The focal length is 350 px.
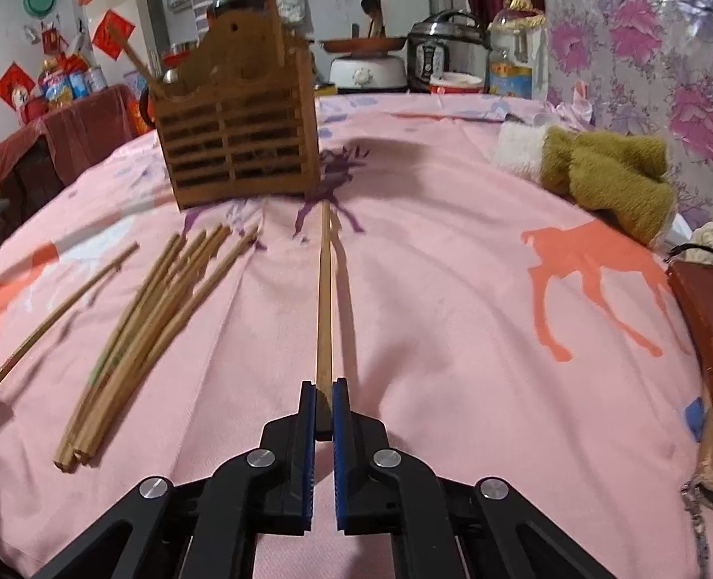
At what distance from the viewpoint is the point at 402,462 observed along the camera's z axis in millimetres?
73

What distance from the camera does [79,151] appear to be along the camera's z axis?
1284mm

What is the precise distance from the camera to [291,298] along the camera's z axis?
200 mm

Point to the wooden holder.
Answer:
(236, 147)

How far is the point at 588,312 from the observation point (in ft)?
0.557

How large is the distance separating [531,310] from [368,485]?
5.79 inches

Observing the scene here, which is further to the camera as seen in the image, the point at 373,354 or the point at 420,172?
the point at 420,172

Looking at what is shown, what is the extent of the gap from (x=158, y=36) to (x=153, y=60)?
235 mm

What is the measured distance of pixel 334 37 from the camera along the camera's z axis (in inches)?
76.78

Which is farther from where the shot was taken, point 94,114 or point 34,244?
point 94,114

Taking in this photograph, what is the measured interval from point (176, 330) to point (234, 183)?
0.540ft

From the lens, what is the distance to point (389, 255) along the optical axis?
0.727 ft

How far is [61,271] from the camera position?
0.255 meters

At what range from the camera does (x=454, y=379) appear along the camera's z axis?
14.9 centimetres

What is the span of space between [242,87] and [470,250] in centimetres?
22.2

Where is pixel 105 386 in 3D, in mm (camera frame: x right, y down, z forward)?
(-138, 53, 148)

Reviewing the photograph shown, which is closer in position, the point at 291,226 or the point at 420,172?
the point at 291,226

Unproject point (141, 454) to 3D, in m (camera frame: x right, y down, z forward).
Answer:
(-0.097, 0.076, 0.122)
